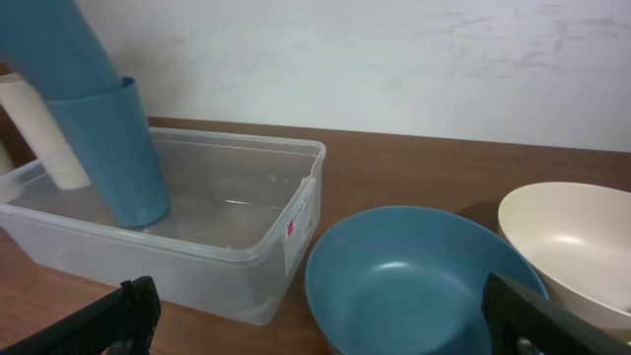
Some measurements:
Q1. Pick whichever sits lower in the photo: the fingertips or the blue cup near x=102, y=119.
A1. In the photo, the fingertips appear lower than the blue cup near x=102, y=119.

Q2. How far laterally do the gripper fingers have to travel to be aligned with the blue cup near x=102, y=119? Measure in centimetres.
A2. It comes to 21.5 centimetres left.

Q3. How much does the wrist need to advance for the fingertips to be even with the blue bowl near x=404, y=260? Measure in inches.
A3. Something like 7.0 inches.

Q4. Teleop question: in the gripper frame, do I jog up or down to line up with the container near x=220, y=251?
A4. You'd move down.

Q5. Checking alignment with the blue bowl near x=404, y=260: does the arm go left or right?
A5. Going by the photo, right.

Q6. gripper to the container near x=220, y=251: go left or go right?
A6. Left, as far as I can tell.

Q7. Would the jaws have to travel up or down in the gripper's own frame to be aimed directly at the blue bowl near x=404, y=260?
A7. Shift down.

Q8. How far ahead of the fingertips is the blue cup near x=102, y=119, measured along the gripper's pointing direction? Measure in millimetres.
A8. Something like 243 millimetres.

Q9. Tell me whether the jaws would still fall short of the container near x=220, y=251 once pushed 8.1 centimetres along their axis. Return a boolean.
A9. True

